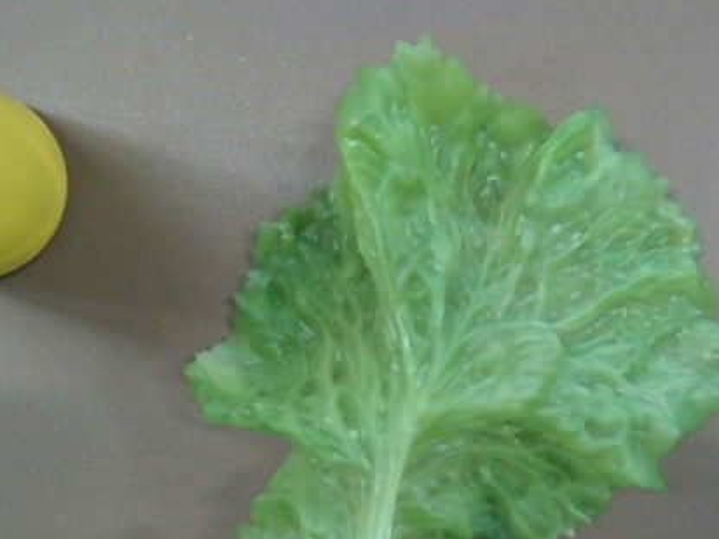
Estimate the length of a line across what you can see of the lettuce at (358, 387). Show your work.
Actual span: about 9.9 cm
Edge pixels: (235, 309), (575, 526)
Span in pixels = sqrt((575 - 235)^2 + (526 - 309)^2) = 403 px
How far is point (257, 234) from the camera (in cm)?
16.9
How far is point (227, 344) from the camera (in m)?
0.166
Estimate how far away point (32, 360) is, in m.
0.172
